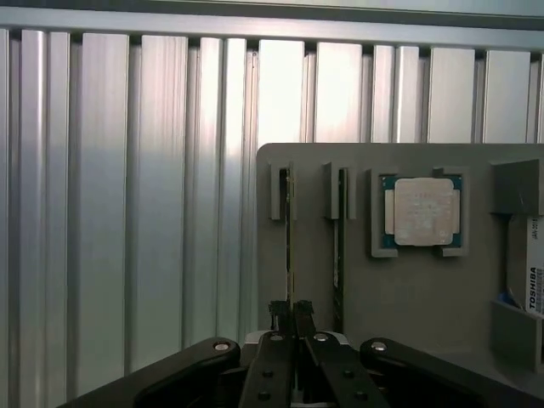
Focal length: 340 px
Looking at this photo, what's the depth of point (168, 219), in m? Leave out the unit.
0.230
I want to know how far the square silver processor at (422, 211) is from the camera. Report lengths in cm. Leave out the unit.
21.3
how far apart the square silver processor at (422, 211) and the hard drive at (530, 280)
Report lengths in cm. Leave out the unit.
7.6
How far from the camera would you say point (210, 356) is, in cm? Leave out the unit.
9.5
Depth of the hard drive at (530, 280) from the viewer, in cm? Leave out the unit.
20.2
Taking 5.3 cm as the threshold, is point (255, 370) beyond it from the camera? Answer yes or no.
yes
